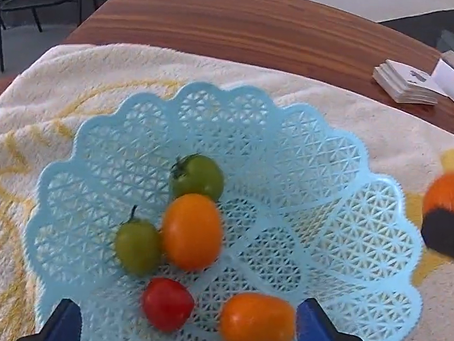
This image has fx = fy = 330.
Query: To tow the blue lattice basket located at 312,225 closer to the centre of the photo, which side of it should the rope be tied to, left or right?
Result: left
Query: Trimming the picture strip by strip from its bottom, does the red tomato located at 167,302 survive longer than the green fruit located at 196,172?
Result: no
